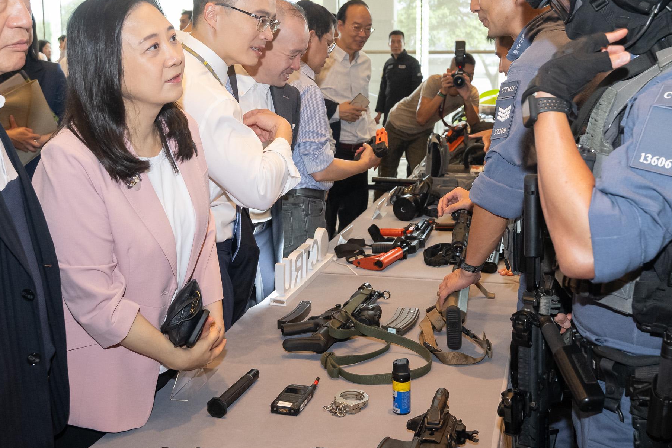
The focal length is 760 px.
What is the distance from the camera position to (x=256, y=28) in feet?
7.99

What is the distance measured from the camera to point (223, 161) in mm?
2142

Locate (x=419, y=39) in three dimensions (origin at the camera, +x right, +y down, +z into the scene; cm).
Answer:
(107, -240, 995)

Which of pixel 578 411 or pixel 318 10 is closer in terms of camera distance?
pixel 578 411

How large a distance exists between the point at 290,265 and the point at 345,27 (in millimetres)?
3338

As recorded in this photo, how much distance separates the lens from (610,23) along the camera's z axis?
1447mm

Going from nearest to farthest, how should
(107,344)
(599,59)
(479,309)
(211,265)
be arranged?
(599,59) → (107,344) → (211,265) → (479,309)

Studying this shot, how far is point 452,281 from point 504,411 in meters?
0.70

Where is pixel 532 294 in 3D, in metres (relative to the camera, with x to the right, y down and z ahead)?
(0.42, 0.15, 1.65)

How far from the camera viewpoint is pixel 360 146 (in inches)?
199

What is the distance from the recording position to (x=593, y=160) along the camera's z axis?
146 centimetres

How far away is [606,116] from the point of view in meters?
1.43

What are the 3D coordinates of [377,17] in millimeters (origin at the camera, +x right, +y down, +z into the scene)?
(539, -2700, 9935)

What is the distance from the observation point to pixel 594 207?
4.18 feet

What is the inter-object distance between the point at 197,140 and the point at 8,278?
2.46 feet

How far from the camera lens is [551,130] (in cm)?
134

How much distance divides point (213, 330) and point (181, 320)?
0.13 metres

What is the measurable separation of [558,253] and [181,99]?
1.15 m

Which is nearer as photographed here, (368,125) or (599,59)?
(599,59)

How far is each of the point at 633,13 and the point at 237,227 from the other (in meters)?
1.47

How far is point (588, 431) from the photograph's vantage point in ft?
5.16

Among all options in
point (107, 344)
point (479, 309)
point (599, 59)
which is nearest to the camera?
point (599, 59)

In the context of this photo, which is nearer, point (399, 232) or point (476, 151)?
point (399, 232)
